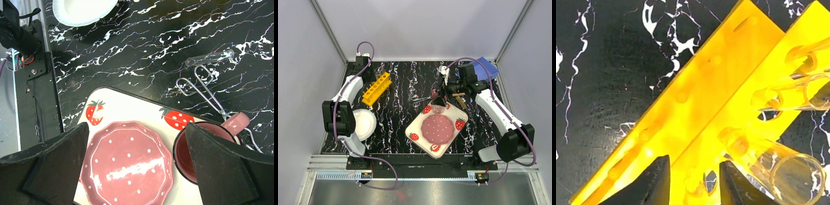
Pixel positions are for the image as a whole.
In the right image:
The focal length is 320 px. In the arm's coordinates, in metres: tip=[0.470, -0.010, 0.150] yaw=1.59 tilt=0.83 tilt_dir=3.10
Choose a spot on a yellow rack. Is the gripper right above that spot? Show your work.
Yellow rack: pixel (716, 115)
Spot straight below the gripper: (691, 155)
Offset right in the image ≈ 0.014 m
Offset up in the image ≈ 0.025 m
Image right, in the arm's axes = (cos(yaw), sin(yaw)) = (cos(1.59), sin(1.59)) = (-0.019, 1.000)
Image up, in the arm's axes = (-sin(yaw), cos(yaw)) = (-1.000, -0.019)
Move = offset right × image right + offset up × image up = 0.014 × (-0.019, 1.000) + 0.025 × (-1.000, -0.019) = (-0.025, 0.014) m
New position = tip + move = (0.470, -0.010) + (-0.025, 0.014) = (0.445, 0.004) m
Length of the move = √((-0.025)² + 0.014²) = 0.029 m
Lined up (within 0.02 m)? 0.029 ≥ 0.02, so no
